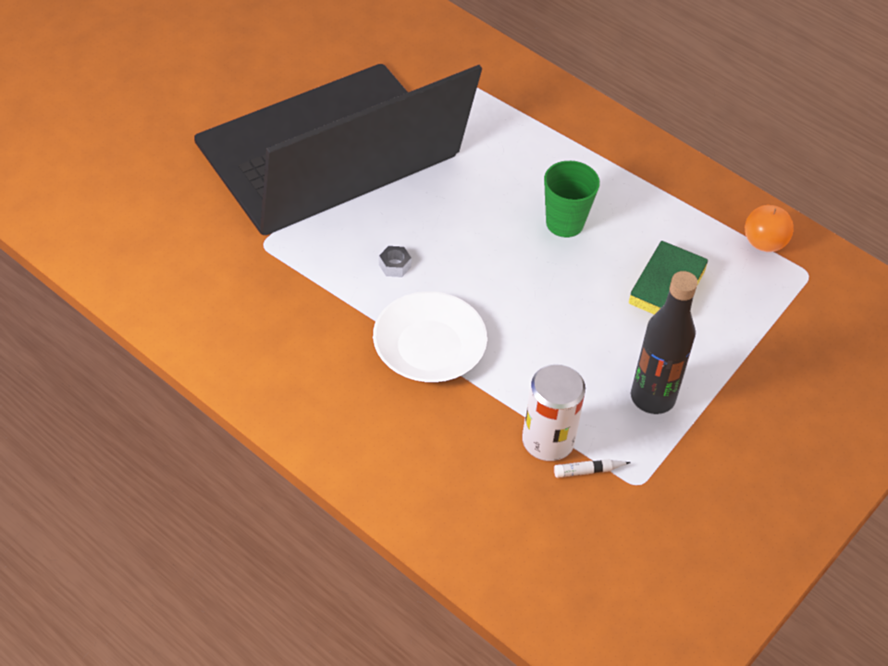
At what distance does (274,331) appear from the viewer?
6.360 feet

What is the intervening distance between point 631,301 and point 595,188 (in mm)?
166

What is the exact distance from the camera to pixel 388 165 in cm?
205.7

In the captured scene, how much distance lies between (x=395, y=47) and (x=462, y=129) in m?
0.273

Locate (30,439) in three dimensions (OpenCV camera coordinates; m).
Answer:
(-0.814, 0.210, 2.892)

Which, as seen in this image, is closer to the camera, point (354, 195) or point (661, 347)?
point (661, 347)

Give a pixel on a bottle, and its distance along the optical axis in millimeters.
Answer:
(666, 349), 1777 millimeters

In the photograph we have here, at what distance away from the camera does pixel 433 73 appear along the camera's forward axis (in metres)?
2.257

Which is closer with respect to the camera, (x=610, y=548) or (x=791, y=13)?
(x=610, y=548)

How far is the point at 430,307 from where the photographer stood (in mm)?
1959

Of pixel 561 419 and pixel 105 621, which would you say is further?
pixel 105 621

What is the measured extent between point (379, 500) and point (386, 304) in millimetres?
306

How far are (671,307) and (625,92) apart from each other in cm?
192.9

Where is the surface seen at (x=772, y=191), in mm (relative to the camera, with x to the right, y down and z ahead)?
(760, -326, 3398)

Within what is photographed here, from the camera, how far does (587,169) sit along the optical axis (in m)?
2.030

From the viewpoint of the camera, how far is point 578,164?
2.033 metres

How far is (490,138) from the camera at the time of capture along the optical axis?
2176mm

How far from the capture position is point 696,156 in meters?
2.173

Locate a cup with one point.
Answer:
(569, 196)
